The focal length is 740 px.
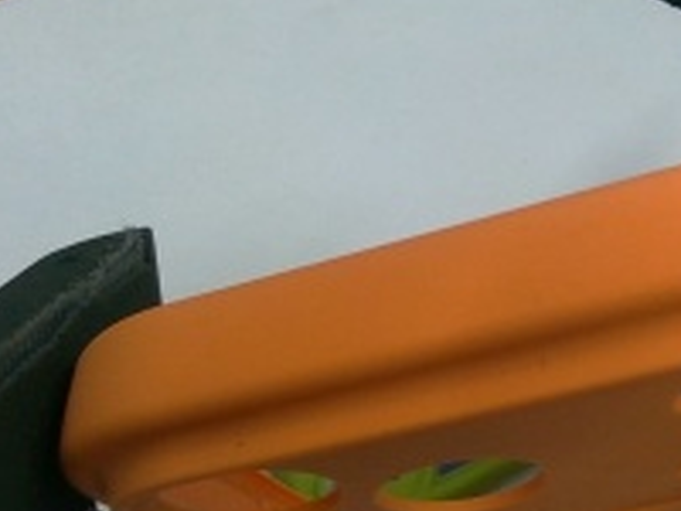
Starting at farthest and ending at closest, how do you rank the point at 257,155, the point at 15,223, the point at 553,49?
1. the point at 553,49
2. the point at 257,155
3. the point at 15,223

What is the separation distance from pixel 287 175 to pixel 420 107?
79 mm

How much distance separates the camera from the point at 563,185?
31.9cm

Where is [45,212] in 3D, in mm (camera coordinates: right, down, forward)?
(-103, -16, 282)

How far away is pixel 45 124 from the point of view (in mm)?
310

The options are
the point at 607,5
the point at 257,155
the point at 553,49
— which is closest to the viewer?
the point at 257,155

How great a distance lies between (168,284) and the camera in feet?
0.88

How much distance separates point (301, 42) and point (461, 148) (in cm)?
10.0

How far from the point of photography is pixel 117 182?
295 mm

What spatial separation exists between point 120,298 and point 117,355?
0.01 metres

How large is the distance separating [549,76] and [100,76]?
0.709ft

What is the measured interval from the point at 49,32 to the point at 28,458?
32.0 centimetres

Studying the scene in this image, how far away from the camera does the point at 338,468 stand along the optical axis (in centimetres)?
6.4

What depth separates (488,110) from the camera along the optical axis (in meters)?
0.35

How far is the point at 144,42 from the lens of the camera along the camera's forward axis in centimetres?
35.0

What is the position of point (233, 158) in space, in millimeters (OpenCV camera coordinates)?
(-42, -40, 309)

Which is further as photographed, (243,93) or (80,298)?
(243,93)

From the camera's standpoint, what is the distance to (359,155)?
318mm

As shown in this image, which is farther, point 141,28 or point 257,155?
point 141,28

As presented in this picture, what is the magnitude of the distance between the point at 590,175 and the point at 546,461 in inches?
11.00

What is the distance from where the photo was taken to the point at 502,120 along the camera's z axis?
0.34m

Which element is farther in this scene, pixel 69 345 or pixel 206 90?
pixel 206 90

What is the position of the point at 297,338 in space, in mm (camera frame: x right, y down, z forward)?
(-3, 7, 60)
